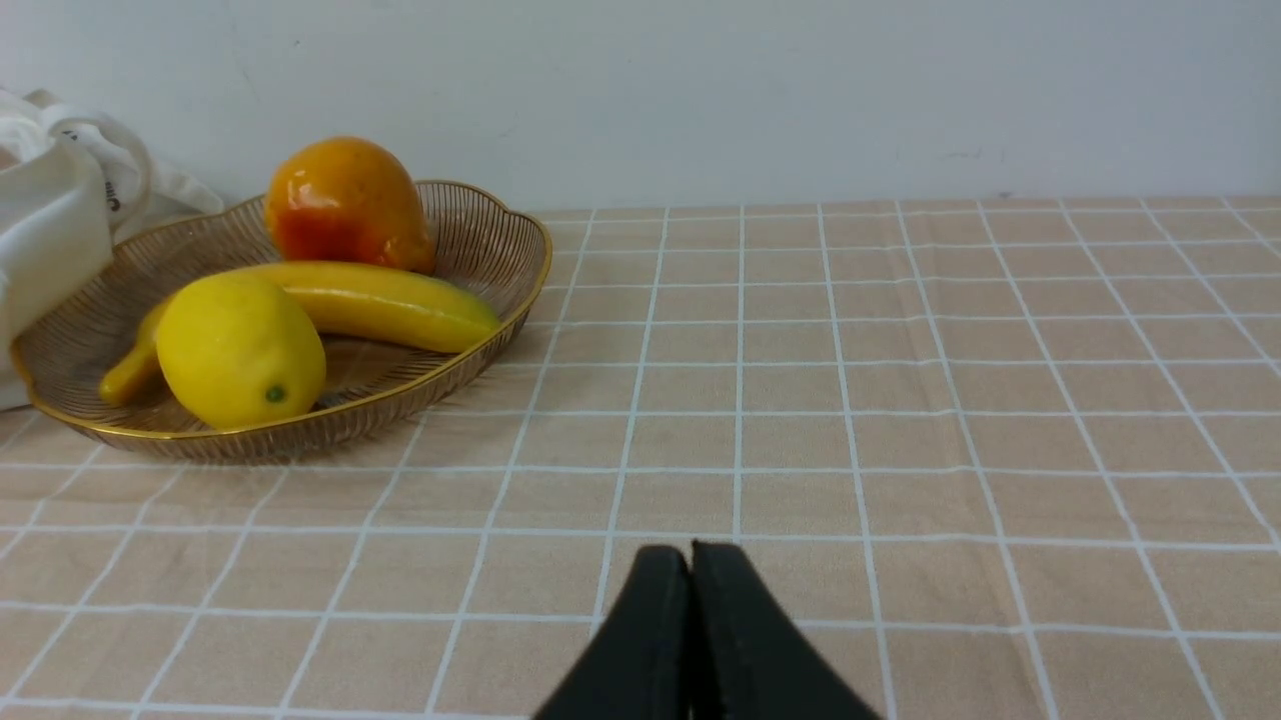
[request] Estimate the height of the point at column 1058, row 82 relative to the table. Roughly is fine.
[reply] 7 centimeters.
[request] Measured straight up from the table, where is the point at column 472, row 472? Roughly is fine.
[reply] 0 centimeters.
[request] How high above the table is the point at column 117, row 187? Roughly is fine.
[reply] 6 centimeters.
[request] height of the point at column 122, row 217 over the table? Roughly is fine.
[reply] 4 centimeters.
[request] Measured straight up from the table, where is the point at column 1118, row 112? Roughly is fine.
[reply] 5 centimeters.
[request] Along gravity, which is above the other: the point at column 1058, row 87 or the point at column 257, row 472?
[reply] The point at column 1058, row 87.
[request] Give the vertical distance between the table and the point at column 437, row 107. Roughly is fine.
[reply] 6 centimeters.
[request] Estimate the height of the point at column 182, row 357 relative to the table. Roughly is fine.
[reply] 5 centimeters.
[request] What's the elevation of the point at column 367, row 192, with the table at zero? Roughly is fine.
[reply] 6 centimeters.
